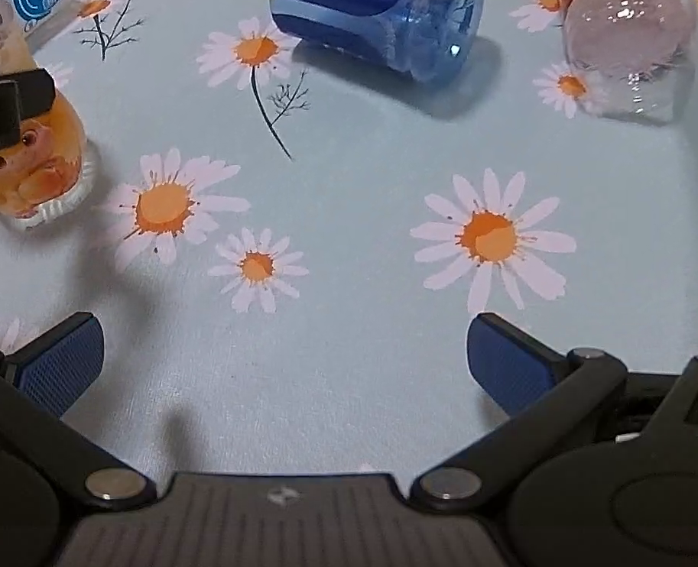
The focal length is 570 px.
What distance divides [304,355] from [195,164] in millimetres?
103

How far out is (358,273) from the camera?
0.213 metres

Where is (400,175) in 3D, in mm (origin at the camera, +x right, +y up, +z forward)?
(22, 45, 234)

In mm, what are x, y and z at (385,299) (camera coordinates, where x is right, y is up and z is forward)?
(13, -6, 208)

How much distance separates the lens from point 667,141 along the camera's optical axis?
23.1 centimetres

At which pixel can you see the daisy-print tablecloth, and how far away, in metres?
[349,249], 0.218 metres

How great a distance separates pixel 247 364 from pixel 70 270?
0.289 ft

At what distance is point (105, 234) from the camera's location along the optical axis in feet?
0.740

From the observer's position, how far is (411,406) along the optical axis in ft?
0.616

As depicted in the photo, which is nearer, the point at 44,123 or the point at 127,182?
the point at 44,123

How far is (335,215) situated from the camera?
8.91 inches

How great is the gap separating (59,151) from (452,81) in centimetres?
17.7

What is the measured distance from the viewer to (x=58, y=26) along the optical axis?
301 millimetres

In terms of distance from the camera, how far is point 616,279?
0.668 feet

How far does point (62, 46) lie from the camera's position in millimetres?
291

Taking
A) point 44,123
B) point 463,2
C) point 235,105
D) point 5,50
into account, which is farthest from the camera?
point 235,105

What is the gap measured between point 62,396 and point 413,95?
20.8cm
